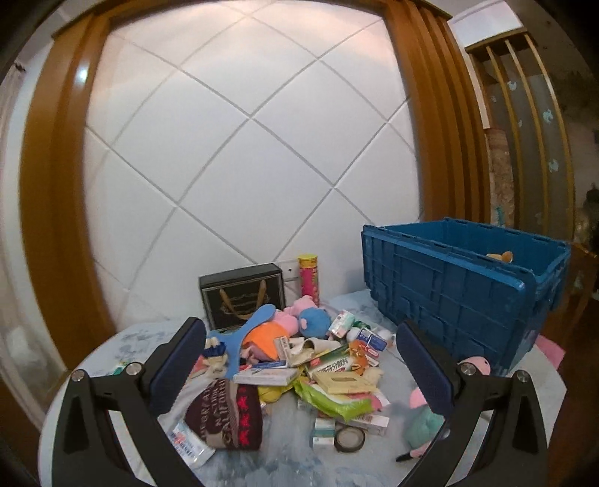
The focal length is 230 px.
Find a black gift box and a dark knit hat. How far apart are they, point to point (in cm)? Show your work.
Black gift box: at (243, 299), depth ≈ 72.8 cm
Dark knit hat: at (225, 416), depth ≈ 33.7 cm
Gap in the image plane ≈ 15.9 cm
Depth gap = 72.8 - 33.7 = 39.1 cm
Distance = sqrt(gap in the image plane^2 + depth gap^2) = sqrt(15.9^2 + 39.1^2) = 42.2 cm
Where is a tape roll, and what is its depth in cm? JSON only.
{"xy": [349, 439], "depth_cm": 31.0}
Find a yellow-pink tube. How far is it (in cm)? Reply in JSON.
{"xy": [308, 277], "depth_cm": 80.2}
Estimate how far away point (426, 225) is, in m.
0.784
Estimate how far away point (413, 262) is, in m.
0.479
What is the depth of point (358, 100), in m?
0.815
